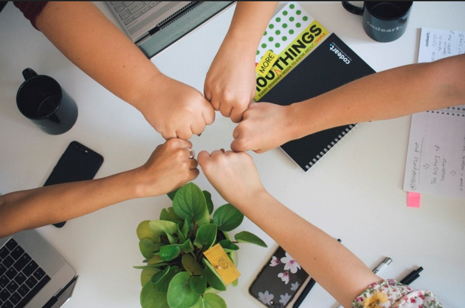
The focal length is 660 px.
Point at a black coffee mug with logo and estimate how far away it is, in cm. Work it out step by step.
Location: (46, 103)
Edge pixels: (22, 71), (70, 128)
Size in pixels = √((70 − 22)² + (128 − 71)²) = 75 px
Real size ≈ 12.3 cm
Distance = focal length × real size / size in pixels = 660 × 12.3 / 75 = 108.2 cm
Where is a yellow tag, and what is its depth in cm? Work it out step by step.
Location: (222, 264)
Edge pixels: (210, 248), (234, 280)
Size in pixels = √((234 − 210)² + (280 − 248)²) = 40 px
Real size ≈ 5.6 cm
Distance = focal length × real size / size in pixels = 660 × 5.6 / 40 = 92.4 cm
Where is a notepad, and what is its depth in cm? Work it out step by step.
Location: (437, 130)
Edge pixels: (435, 193), (441, 29)
Size in pixels = √((441 − 435)² + (193 − 29)²) = 164 px
Real size ≈ 26.5 cm
Distance = focal length × real size / size in pixels = 660 × 26.5 / 164 = 106.6 cm
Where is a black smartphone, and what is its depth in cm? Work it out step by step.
Location: (74, 166)
Edge pixels: (53, 225), (90, 149)
Size in pixels = √((90 − 53)² + (225 − 149)²) = 85 px
Real size ≈ 14.2 cm
Distance = focal length × real size / size in pixels = 660 × 14.2 / 85 = 110.3 cm
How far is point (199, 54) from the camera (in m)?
1.139
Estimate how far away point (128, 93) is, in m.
1.060
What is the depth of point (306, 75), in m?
1.102
